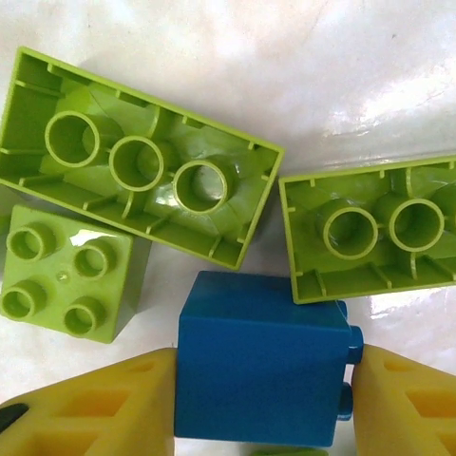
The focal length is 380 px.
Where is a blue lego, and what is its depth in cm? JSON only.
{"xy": [262, 360], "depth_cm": 8.5}
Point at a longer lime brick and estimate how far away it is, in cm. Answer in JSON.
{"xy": [195, 184], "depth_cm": 10.5}
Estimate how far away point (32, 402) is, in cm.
6.4
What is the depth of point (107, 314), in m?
0.098
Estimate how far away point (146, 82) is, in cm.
10.4
